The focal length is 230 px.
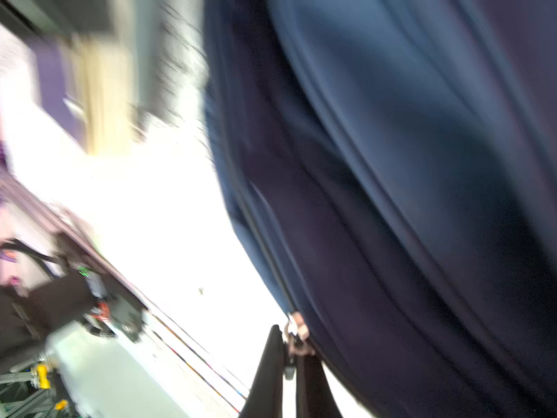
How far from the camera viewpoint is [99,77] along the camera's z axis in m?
0.140

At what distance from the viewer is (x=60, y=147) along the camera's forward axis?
0.311m

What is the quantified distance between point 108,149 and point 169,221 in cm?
9.3

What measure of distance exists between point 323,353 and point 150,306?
10.18 inches

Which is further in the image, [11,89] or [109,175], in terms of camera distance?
[11,89]

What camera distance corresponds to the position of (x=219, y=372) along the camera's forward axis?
269 millimetres

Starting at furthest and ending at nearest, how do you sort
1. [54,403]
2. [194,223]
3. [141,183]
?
[54,403] → [141,183] → [194,223]

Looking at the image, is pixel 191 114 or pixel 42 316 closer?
pixel 191 114

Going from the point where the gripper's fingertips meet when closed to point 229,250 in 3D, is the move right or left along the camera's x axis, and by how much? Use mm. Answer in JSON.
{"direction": "left", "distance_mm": 47}

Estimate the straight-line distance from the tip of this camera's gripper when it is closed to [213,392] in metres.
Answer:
0.258

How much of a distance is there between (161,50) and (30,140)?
0.312 m

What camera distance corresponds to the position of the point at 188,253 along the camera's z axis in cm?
23.8

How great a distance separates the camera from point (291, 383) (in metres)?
0.210

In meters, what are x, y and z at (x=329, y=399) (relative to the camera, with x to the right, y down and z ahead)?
(0.013, 0.046, 0.060)

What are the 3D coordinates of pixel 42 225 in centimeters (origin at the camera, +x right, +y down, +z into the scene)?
(-39.7, 2.6, 41.3)

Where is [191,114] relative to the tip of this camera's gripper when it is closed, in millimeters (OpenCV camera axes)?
(-73, -119, 92)

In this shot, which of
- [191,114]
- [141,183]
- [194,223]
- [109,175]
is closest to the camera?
[191,114]

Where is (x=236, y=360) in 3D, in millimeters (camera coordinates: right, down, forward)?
(-43, 146, 247)

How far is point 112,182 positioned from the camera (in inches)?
10.69

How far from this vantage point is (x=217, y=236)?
211 mm

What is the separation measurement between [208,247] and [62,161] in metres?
0.258

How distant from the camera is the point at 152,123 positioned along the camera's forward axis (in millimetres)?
213

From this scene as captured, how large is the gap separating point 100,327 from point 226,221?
0.300 meters

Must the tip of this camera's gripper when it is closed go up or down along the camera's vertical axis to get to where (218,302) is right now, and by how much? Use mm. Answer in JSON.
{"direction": "down", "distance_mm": 36}

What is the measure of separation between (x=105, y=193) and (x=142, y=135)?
0.111 meters

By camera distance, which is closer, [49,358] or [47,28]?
[47,28]

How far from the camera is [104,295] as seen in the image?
13.10 inches
